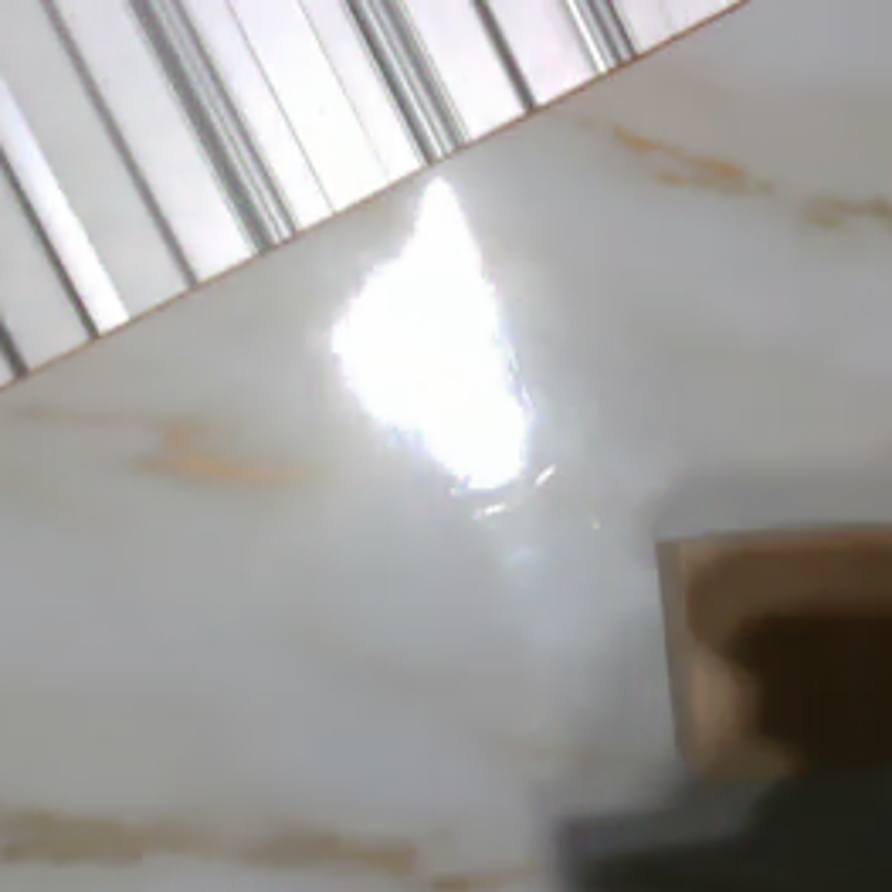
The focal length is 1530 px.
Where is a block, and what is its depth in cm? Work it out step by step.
Location: (791, 612)
Endpoints: (781, 533), (803, 770)
Span in the image = sqrt((803 - 781)^2 + (770 - 533)^2) = 238 px
Actual span ≈ 5.0 cm
Distance from the camera = focal length * actual span / span in the image = 1530 * 5.0 / 238 = 32.1 cm
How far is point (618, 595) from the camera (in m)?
0.368
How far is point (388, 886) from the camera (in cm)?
37.1
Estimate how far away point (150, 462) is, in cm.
36.3
